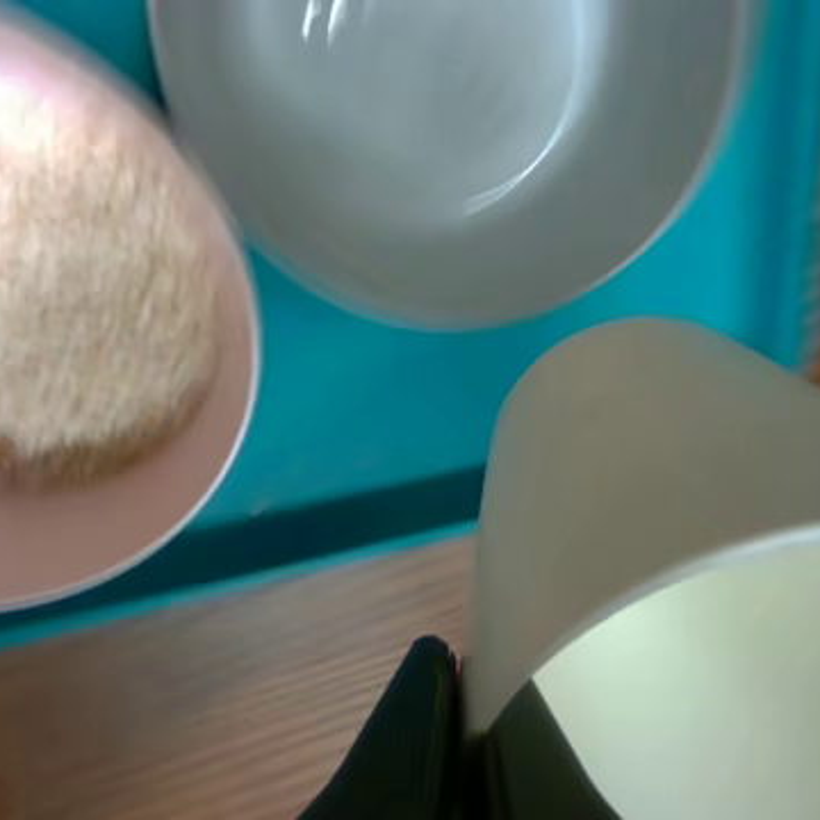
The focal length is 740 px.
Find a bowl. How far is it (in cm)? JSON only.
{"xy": [443, 137], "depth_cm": 18.3}
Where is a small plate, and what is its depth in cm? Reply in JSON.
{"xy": [217, 392], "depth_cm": 16.9}
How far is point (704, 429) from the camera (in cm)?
9.2
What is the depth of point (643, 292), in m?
0.220
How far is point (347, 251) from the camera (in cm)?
15.8
